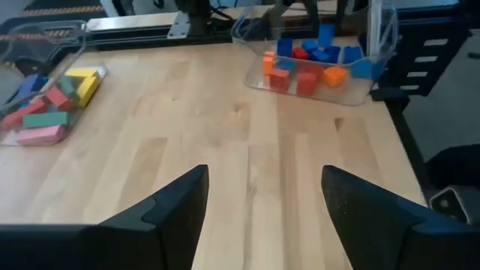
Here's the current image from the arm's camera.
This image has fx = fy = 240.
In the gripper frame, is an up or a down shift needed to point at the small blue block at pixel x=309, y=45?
up
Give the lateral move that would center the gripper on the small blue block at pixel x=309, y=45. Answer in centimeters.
right 12.4 cm
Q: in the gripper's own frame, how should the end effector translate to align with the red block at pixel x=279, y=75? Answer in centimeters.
right 5.8 cm, up 1.0 cm
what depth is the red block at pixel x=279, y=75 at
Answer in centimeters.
45.1 cm
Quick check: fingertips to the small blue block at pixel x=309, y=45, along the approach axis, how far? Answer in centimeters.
42.7 cm
